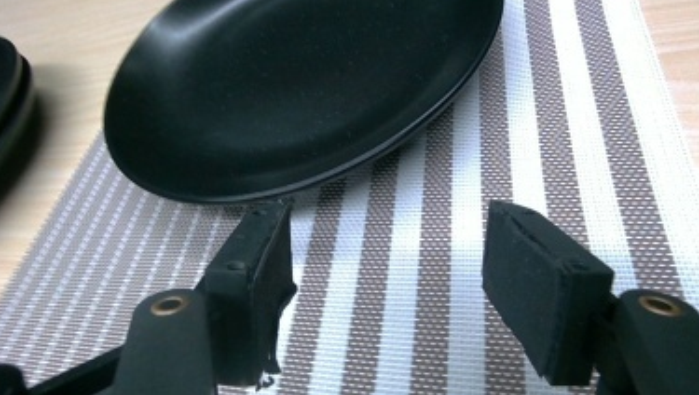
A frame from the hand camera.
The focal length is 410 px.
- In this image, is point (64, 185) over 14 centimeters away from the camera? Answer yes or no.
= Yes
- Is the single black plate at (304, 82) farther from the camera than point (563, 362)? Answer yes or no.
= Yes
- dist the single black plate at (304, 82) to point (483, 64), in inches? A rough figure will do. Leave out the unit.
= 4
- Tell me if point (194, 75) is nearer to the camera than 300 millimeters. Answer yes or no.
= Yes
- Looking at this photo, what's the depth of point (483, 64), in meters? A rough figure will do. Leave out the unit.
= 0.19
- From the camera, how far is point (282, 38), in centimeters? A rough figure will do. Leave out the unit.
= 24
